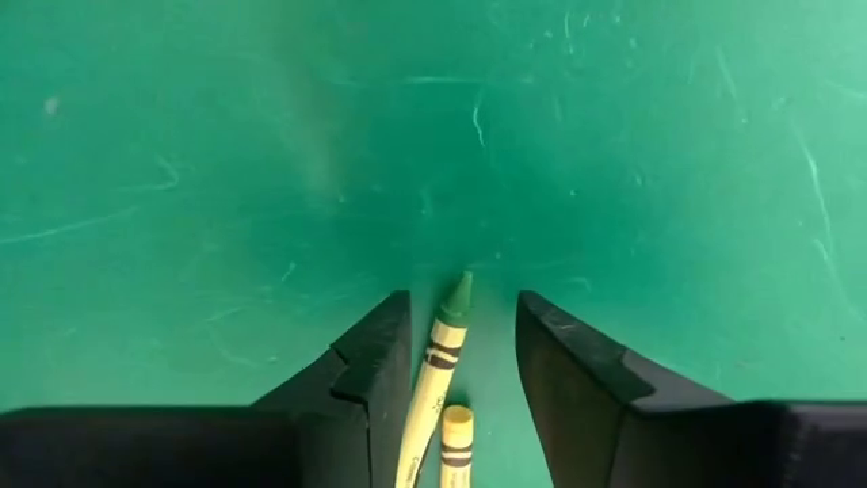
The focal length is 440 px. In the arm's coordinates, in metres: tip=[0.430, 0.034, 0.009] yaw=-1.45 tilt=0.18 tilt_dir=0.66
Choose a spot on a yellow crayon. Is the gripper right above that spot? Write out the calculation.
Yellow crayon: pixel (450, 324)
Where the gripper would land: (472, 309)
Error right in the image ≈ -0.005 m
Error up in the image ≈ -0.003 m
Image right, in the arm's axes = (cos(yaw), sin(yaw)) = (cos(-1.45), sin(-1.45)) = (0.121, -0.993)
Image up, in the arm's axes = (-sin(yaw), cos(yaw)) = (0.993, 0.121)
Move = error right × image right + error up × image up = -0.005 × (0.121, -0.993) + (-0.003) × (0.993, 0.121) = (-0.004, 0.005) m
Target = tip + move = (0.430, 0.034) + (-0.004, 0.005) = (0.426, 0.039) m
Distance to move = √((-0.004)² + 0.005²) = 0.006 m
Lined up (within 0.02 m)? 0.006 < 0.02, so yes
